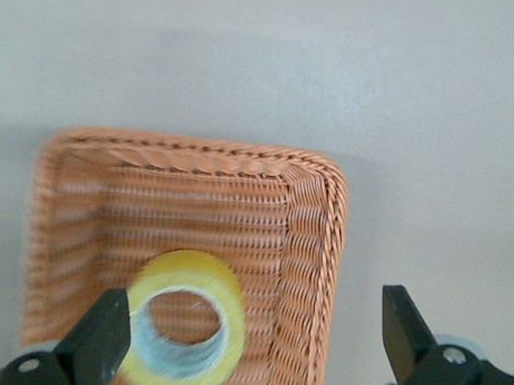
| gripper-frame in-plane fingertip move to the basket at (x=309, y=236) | right 35 mm, then down 51 mm |
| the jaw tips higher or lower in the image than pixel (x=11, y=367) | higher |
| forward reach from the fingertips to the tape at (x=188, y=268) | 190 mm |
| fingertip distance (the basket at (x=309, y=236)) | 216 mm |
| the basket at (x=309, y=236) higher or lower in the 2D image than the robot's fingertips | higher |
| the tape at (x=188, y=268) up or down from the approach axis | down |
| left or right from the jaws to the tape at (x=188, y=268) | left |
